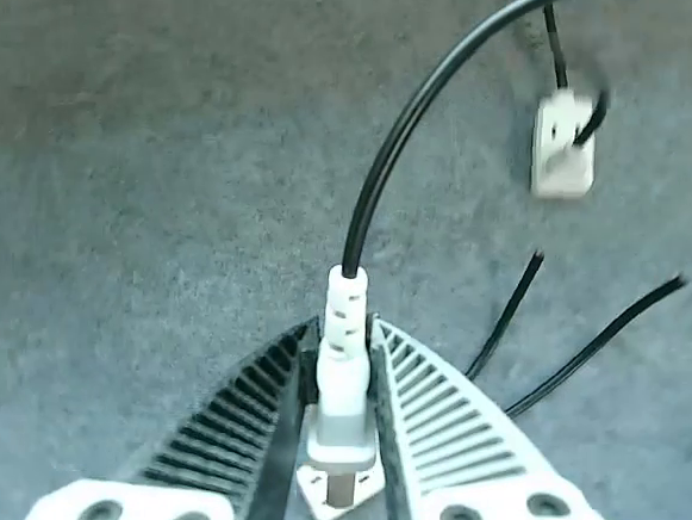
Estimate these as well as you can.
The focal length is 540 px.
The z-distance from the camera to the white plug seen at x=340, y=387 is 12.1 cm.
The estimated depth of the spot at x=50, y=191 from the camera is 35.8 cm.
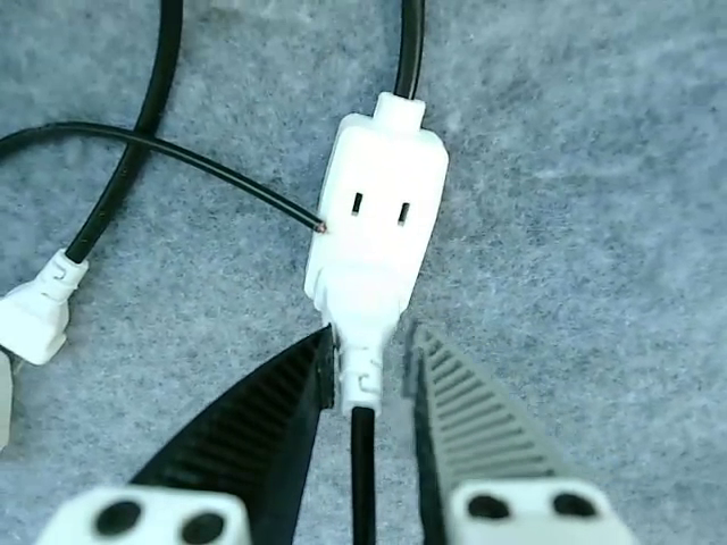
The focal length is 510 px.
The z-distance from the camera to the small white plug seen at x=40, y=312 is 15.7 cm.
The estimated depth of the spot at x=286, y=362 from the camera is 11.5 cm.
